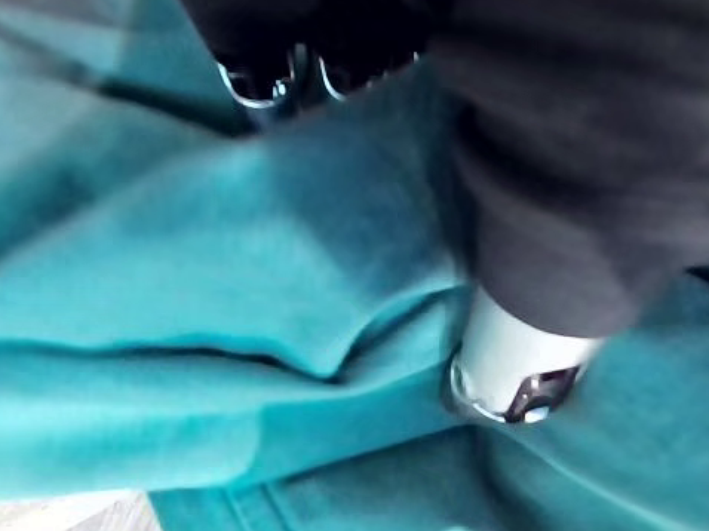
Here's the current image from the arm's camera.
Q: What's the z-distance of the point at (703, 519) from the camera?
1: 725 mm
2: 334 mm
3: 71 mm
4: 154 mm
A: 3
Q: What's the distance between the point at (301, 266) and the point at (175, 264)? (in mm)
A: 20 mm
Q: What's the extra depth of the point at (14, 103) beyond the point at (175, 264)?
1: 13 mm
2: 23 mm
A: 2
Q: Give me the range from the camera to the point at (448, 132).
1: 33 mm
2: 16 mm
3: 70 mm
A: 3
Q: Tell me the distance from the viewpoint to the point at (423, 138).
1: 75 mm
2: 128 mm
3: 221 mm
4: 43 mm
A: 1
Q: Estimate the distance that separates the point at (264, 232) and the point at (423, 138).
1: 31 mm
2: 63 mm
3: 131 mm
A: 1
